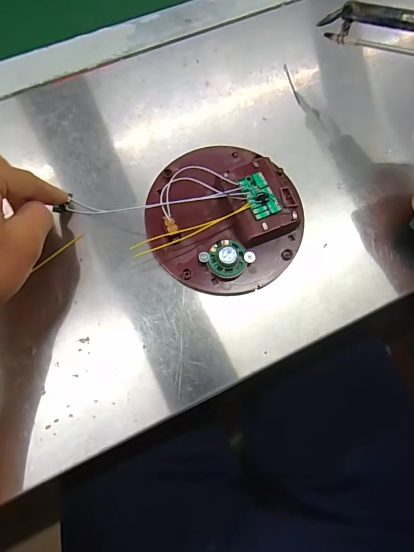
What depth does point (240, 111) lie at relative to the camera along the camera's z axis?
32.6 cm

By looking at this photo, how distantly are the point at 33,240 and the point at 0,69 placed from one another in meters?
0.209

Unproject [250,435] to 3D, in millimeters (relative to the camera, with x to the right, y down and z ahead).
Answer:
(49, 177, 409)

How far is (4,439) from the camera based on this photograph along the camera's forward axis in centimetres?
25.9

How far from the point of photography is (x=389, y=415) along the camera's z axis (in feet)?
1.408

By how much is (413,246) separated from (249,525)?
0.963ft

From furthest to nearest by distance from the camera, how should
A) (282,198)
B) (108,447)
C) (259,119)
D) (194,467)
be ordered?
(194,467)
(259,119)
(282,198)
(108,447)

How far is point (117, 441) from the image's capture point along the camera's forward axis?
0.804ft

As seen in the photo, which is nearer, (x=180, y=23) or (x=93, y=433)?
(x=93, y=433)

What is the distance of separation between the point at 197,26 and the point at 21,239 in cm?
27.8

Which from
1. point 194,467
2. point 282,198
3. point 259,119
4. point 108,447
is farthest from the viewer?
point 194,467

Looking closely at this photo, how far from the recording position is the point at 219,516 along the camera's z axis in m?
0.351

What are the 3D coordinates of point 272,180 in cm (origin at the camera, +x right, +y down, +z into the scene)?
(5.0, -7.3, 28.2)

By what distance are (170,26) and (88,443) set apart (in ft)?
1.197

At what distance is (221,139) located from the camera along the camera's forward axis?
318 millimetres

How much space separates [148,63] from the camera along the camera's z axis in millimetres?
335

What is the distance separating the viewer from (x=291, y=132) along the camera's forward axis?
32.0cm

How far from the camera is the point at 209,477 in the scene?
15.01 inches

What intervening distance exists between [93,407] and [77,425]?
0.047ft

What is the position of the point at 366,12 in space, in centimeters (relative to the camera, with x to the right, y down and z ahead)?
(12.2, -20.2, 28.3)

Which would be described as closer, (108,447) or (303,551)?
(108,447)

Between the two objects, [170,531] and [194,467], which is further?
[194,467]

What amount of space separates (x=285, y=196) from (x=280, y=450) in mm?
285
